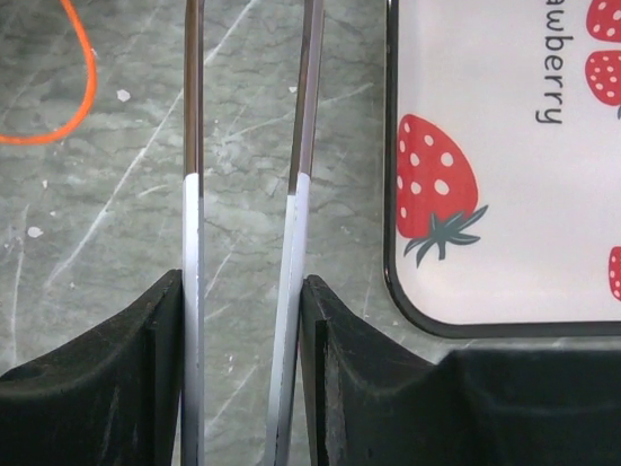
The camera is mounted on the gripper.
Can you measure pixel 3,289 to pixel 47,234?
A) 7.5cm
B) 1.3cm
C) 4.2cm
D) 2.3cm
C
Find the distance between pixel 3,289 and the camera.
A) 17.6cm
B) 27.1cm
B
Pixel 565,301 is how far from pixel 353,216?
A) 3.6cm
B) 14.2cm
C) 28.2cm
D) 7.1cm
B
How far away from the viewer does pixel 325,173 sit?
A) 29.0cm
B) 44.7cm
A
